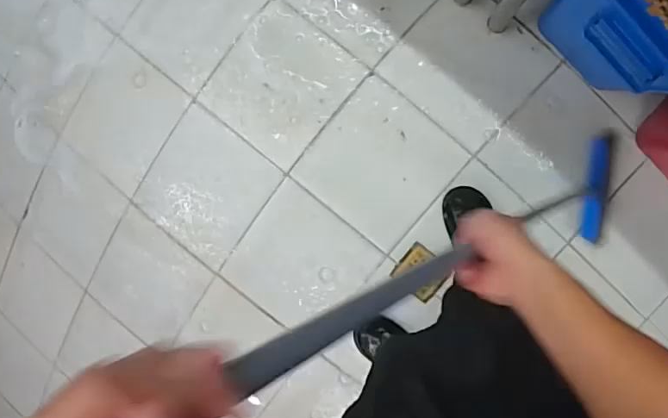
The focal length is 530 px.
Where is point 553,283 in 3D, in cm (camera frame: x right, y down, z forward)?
(19.2, 6.4, 43.4)

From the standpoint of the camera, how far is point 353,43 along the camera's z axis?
1163mm

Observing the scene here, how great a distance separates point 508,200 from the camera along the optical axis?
3.739 ft

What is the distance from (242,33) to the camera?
3.918 ft

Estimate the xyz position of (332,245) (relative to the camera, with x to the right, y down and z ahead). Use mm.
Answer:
(-4, 86, 1238)

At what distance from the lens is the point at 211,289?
51.78 inches

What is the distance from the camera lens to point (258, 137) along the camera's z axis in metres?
1.23

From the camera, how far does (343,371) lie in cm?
127.6

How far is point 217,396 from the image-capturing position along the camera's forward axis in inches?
8.70

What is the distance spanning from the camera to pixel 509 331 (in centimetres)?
60.3

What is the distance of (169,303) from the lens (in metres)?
1.33
